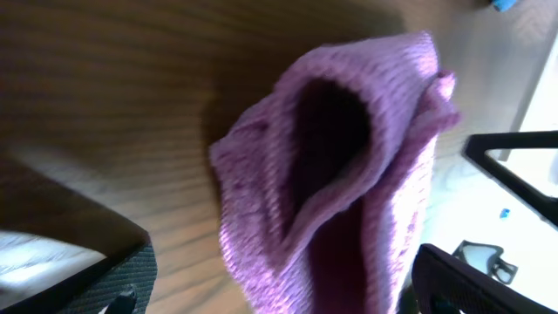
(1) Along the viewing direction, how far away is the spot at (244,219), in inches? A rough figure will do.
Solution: 4 in
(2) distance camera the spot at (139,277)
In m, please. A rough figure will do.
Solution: 0.09 m
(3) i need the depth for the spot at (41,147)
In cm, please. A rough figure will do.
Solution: 7 cm
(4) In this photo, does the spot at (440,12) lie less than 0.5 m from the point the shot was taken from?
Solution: yep
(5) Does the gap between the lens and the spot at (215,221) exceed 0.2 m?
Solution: nope
